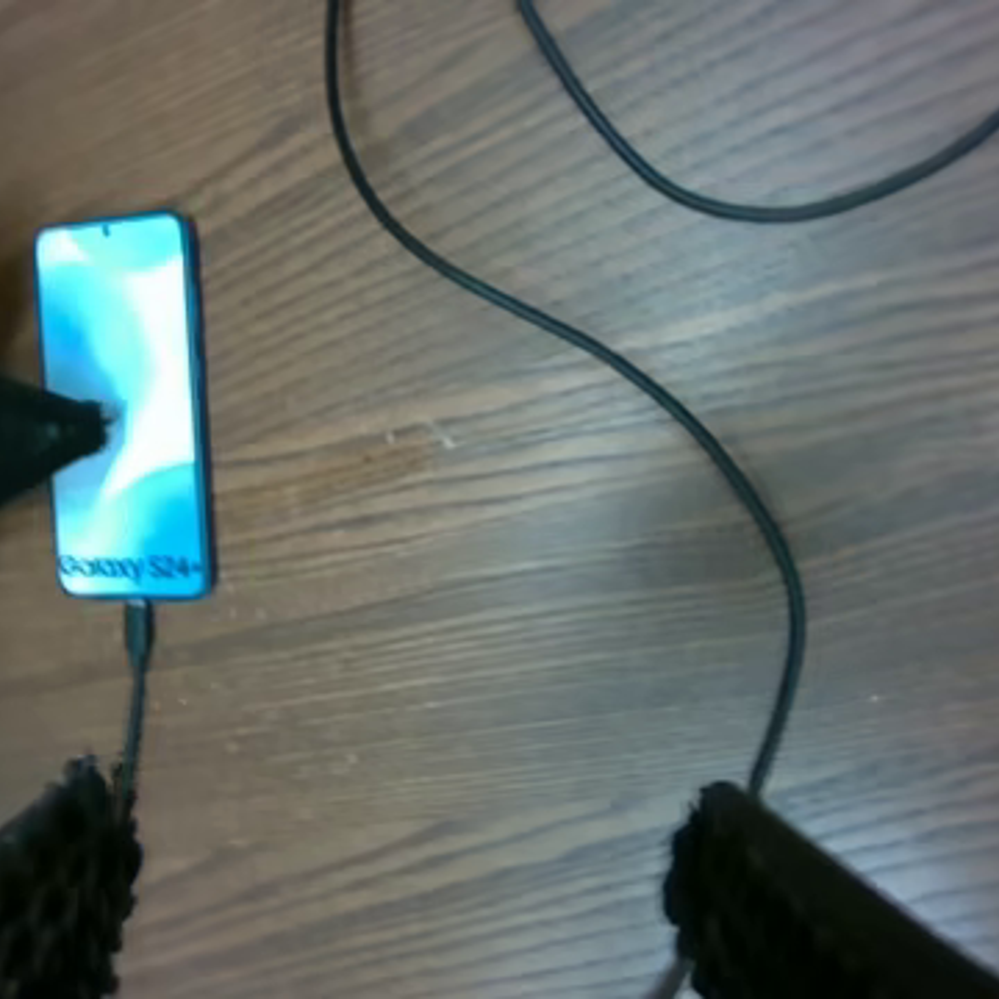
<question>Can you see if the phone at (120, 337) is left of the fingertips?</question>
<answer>yes</answer>
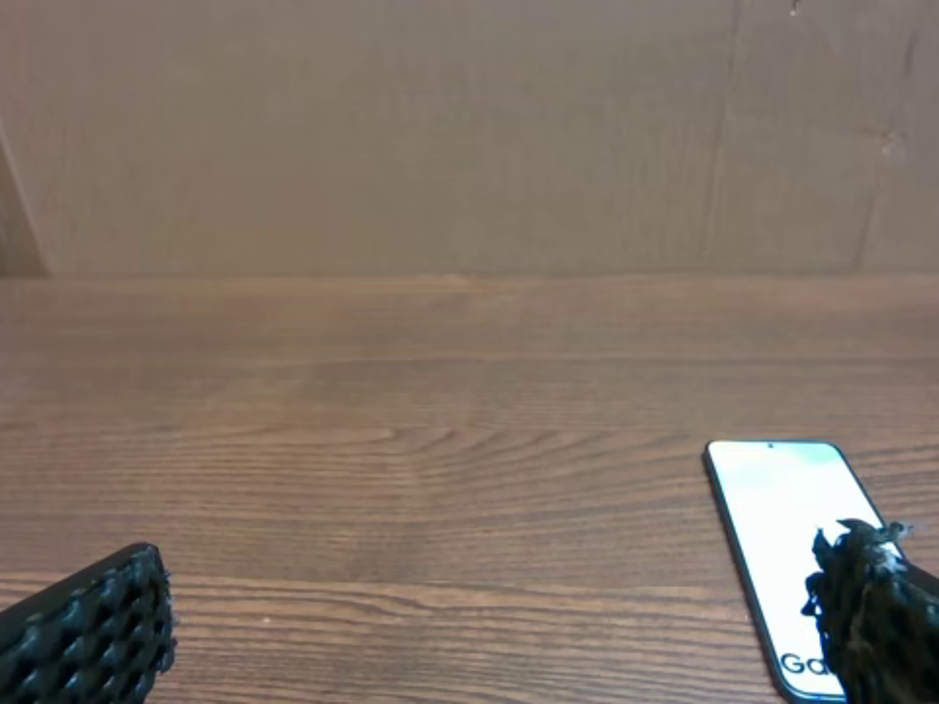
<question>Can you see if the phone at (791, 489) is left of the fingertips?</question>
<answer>no</answer>
